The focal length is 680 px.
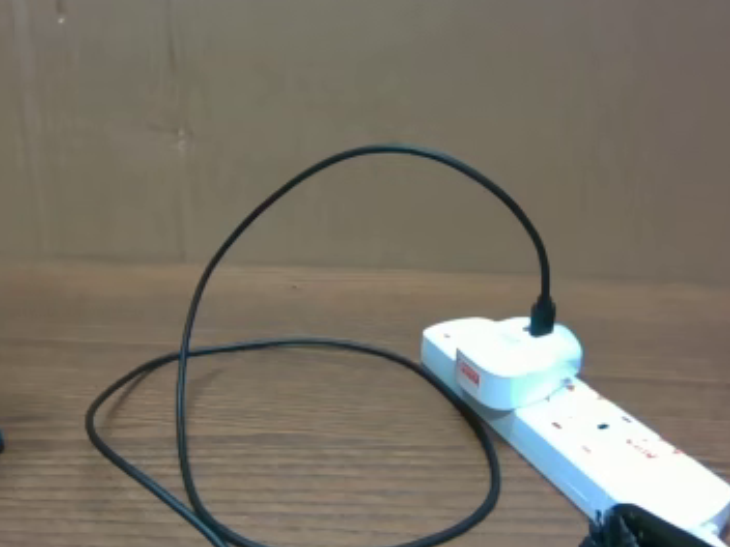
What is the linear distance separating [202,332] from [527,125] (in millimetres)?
321

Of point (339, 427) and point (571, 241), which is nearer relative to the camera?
point (339, 427)

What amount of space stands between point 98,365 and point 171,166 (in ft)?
0.716

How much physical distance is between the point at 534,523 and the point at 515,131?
346 mm

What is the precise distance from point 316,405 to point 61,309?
25.2cm

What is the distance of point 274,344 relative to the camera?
1.648 ft

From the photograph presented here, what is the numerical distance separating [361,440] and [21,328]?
29.4 centimetres

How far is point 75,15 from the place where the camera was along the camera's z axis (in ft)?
1.815

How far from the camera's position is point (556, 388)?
412 millimetres

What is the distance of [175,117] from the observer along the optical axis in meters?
0.588

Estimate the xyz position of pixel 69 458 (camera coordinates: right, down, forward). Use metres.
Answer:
(-0.173, 0.109, 0.372)

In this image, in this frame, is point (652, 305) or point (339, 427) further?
point (652, 305)

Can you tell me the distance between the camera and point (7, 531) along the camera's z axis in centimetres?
31.8

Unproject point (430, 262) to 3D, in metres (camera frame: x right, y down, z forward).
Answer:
(0.058, -0.010, 0.641)

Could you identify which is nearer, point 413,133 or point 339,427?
point 339,427

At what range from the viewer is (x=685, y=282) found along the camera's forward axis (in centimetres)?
63.7

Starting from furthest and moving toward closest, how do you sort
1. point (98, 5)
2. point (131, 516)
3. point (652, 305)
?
point (652, 305) > point (98, 5) > point (131, 516)

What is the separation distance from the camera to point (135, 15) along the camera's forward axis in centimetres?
55.4

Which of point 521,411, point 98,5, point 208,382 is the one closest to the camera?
point 521,411

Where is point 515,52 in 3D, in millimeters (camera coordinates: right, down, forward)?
(119, -178, 568)

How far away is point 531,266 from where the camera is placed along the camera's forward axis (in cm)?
64.2

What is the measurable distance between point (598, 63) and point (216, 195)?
339 mm

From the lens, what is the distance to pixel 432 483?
377mm
